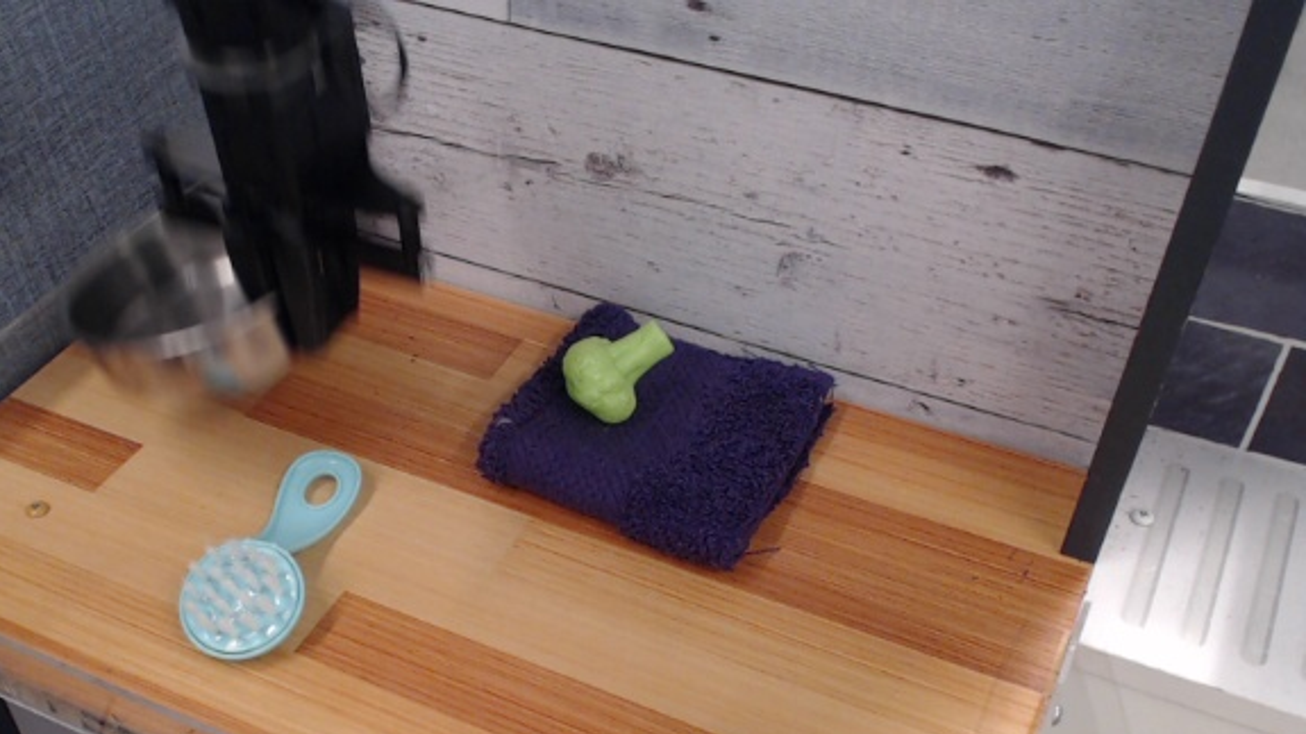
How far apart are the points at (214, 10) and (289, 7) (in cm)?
2.2
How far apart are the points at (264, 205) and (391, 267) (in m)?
0.04
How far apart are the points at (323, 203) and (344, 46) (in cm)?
4.8
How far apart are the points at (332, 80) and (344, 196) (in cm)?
3.5
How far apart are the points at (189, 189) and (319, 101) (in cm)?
7.1
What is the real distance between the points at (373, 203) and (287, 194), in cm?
2.7
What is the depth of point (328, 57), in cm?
42.2
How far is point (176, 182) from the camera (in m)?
0.47
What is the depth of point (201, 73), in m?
0.40
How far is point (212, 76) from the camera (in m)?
0.40
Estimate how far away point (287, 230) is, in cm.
45.5
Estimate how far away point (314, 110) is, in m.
0.42
